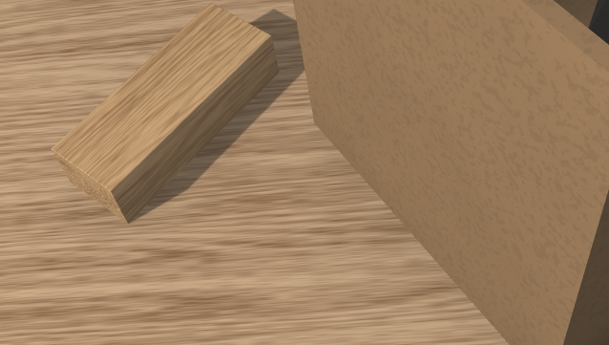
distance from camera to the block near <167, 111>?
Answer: ~50.4 centimeters
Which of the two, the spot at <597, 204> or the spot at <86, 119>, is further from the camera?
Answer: the spot at <86, 119>
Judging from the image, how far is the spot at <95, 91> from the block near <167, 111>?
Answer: ~8.2 centimeters
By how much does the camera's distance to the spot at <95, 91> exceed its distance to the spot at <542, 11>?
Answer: ~29.8 centimeters
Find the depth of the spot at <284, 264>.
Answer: ~48.0 centimeters
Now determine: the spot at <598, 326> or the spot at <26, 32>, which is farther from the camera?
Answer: the spot at <26, 32>
